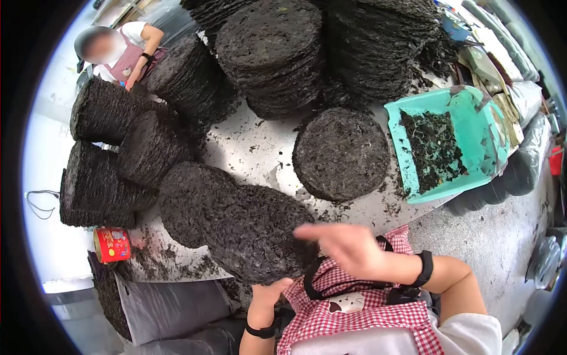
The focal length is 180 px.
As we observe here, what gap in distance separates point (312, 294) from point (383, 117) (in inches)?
18.08

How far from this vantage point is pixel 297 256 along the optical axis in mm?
261

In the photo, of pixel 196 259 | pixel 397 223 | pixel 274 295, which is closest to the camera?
pixel 274 295

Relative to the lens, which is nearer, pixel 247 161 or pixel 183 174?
pixel 183 174

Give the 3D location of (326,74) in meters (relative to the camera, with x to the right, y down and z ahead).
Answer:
(0.066, -0.269, 0.388)

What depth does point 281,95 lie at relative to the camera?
36.6 centimetres

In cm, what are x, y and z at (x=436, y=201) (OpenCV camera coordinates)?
(34.1, 4.7, 35.9)

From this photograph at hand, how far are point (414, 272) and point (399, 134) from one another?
1.023ft

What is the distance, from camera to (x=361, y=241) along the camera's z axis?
21.9cm

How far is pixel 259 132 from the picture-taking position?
1.490 ft

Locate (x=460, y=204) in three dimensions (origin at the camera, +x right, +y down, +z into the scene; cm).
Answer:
(91.1, 11.9, 72.3)

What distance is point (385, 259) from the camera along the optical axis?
22.8cm

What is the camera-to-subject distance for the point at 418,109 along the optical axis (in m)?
0.377

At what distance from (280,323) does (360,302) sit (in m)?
0.172

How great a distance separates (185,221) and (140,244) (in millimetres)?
458

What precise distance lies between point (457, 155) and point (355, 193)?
0.320 meters

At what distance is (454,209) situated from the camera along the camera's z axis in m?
0.831

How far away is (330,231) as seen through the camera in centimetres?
22.7

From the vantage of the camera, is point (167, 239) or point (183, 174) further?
point (167, 239)

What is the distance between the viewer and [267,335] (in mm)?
266

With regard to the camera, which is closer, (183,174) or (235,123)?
(183,174)

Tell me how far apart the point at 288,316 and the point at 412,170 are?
1.413ft

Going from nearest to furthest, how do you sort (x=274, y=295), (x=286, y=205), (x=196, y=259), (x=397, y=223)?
(x=274, y=295)
(x=286, y=205)
(x=397, y=223)
(x=196, y=259)
